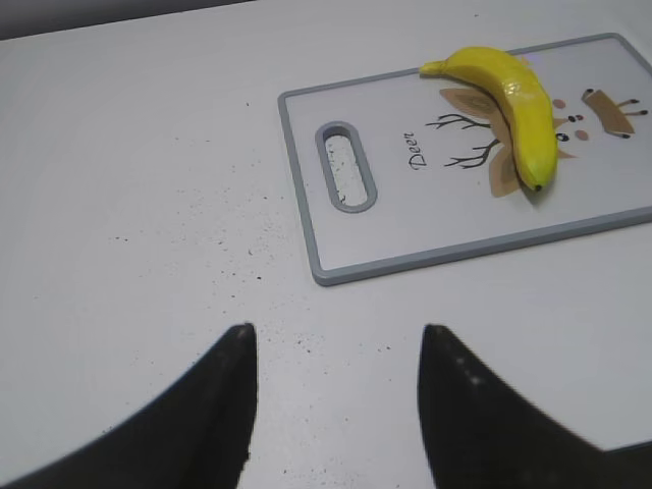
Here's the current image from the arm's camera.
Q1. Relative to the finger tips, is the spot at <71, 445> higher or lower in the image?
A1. The spot at <71, 445> is lower in the image.

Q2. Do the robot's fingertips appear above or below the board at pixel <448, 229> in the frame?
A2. In the frame, the robot's fingertips are below the board at pixel <448, 229>.

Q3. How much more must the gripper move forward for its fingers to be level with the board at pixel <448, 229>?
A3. About 25.8 cm, forward only.

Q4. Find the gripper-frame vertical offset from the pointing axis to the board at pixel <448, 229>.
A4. Move the gripper 6.1 cm down.

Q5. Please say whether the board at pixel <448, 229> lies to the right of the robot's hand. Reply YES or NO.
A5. YES

